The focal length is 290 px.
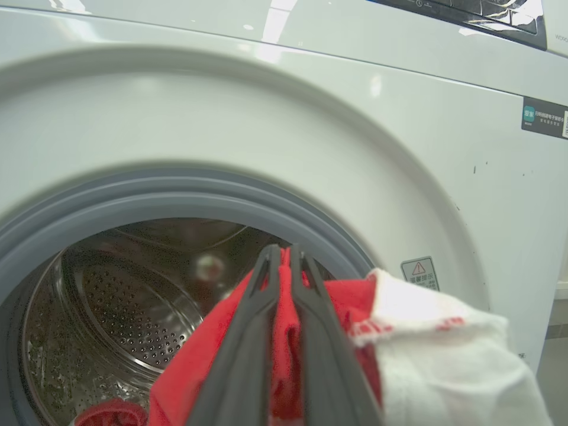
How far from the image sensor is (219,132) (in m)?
0.168

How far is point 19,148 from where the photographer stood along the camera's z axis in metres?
0.155

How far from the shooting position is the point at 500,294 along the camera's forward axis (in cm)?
19.1

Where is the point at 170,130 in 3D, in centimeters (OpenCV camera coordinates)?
(-6.3, -4.6, 16.3)

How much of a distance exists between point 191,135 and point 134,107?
1.33 inches

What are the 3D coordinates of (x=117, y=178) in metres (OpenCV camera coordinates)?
(-0.093, -0.019, 0.162)

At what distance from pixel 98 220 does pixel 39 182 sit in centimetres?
3.8

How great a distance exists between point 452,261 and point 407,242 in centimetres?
3.4

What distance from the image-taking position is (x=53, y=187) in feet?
0.515

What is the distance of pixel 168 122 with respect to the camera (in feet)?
0.536

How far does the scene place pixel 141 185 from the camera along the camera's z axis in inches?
6.39

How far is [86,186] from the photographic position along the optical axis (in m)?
0.160

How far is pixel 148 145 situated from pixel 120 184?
2.7 cm

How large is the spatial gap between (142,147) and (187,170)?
2.7 centimetres

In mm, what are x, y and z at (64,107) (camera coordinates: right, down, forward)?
(-120, -58, 156)

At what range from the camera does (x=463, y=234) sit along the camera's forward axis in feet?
0.604

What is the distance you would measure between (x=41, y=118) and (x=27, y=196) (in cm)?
4.3

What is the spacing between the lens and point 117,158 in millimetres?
160
